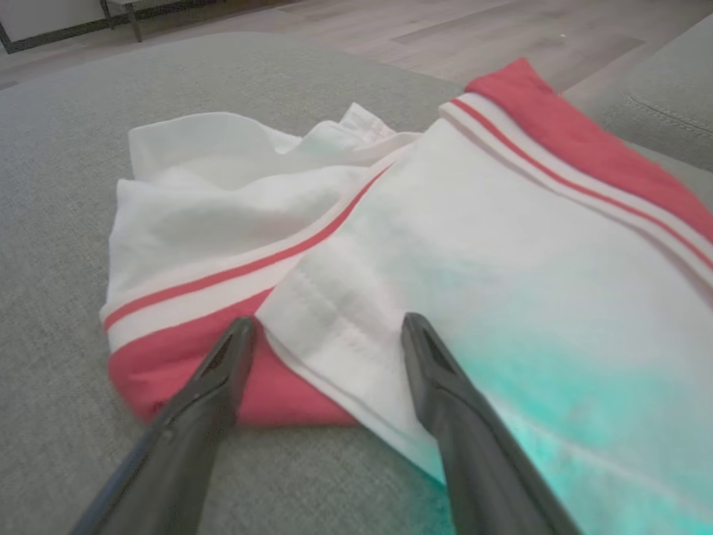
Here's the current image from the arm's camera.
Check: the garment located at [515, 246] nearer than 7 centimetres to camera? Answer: No.
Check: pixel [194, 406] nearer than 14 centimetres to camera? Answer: Yes.
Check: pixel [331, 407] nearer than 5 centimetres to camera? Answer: No.
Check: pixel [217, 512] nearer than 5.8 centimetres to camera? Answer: No.
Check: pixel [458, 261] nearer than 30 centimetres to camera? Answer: Yes.
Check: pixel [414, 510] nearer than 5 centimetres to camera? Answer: No.
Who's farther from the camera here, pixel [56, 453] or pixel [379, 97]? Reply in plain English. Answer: Pixel [379, 97] is deeper.
